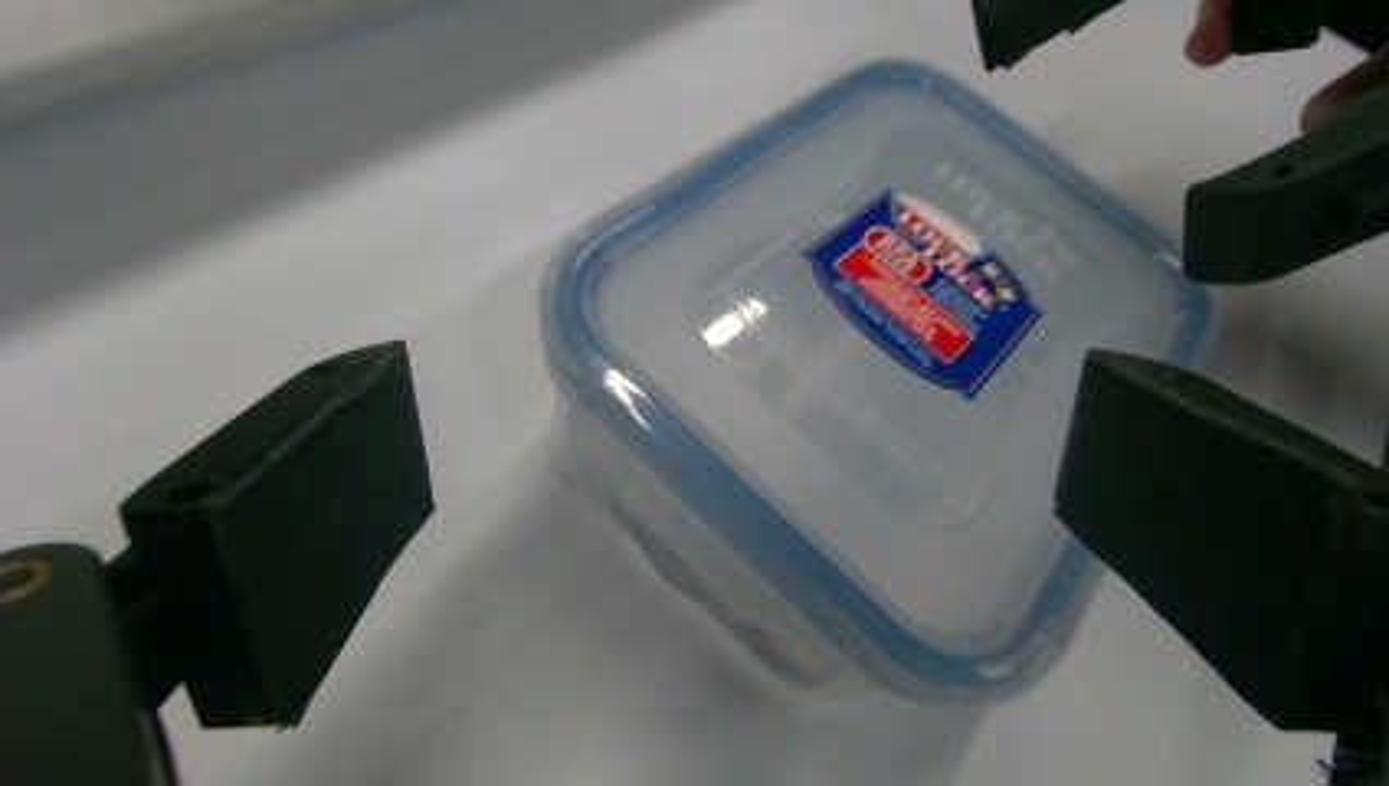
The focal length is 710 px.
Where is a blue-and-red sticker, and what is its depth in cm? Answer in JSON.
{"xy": [918, 286], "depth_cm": 12.0}
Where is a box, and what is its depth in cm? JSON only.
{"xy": [827, 319], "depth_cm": 11.2}
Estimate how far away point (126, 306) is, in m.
0.14
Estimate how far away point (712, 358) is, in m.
0.10
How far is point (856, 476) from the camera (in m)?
0.10
